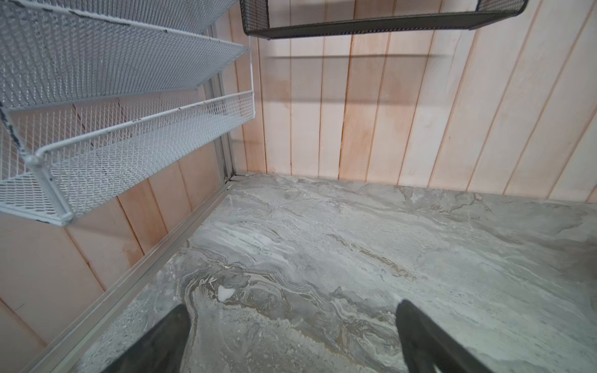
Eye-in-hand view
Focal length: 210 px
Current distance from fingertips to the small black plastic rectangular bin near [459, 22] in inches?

About 15.4 inches straight-line.

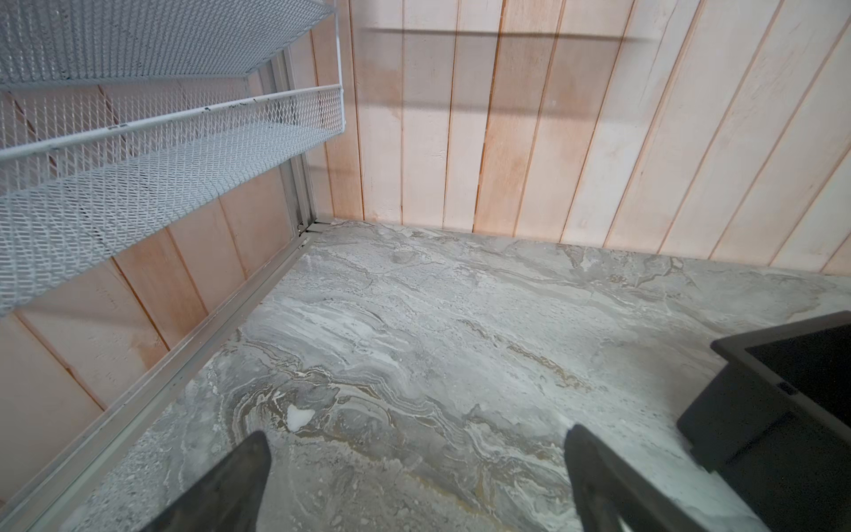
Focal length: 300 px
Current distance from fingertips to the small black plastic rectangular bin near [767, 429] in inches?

About 8.3 inches straight-line.

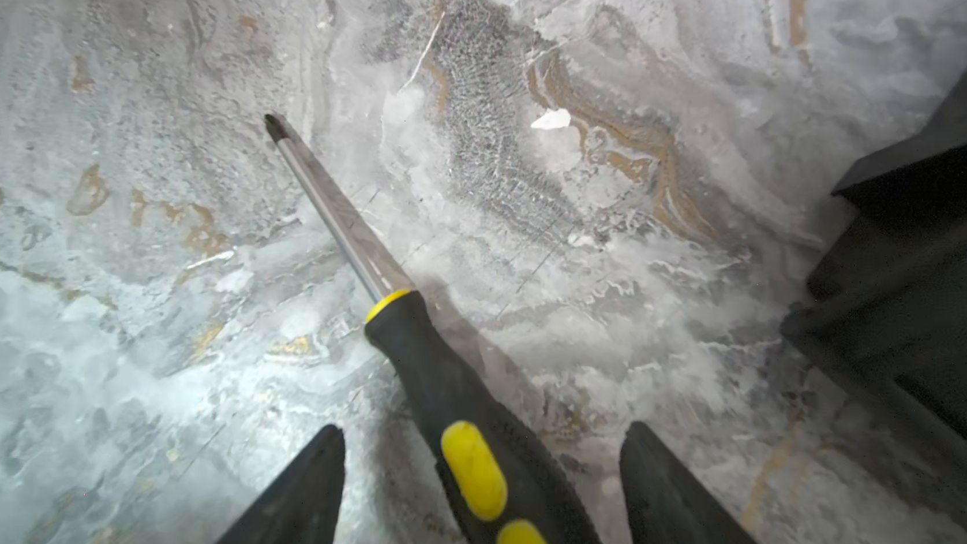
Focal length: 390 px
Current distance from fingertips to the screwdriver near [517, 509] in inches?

About 0.7 inches straight-line.

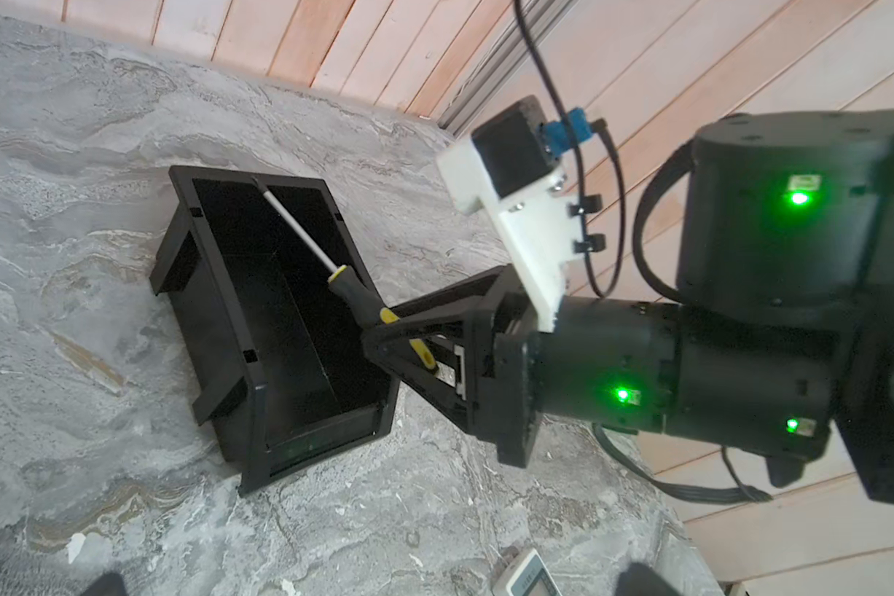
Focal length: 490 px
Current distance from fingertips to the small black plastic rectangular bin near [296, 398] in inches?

About 10.4 inches straight-line.

